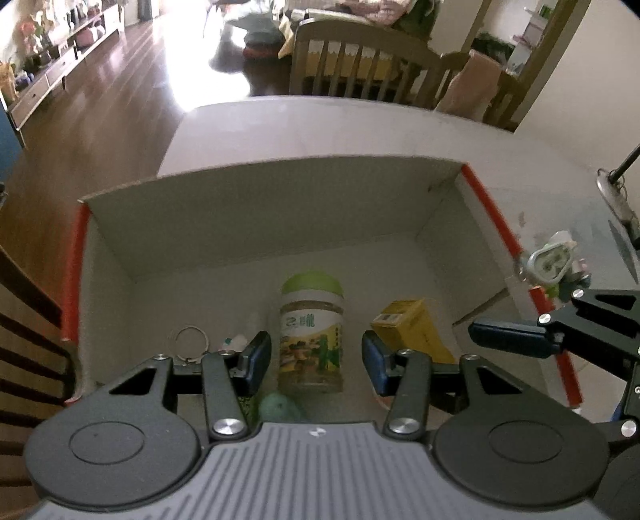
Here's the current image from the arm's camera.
The camera's distance to pixel 171,54 is greater than its distance to pixel 143,133 by 21 in.
The z-distance from the camera to pixel 307,311 is 8 in.
Relative to the camera, pixel 311,135 sits at a depth of 14 in.
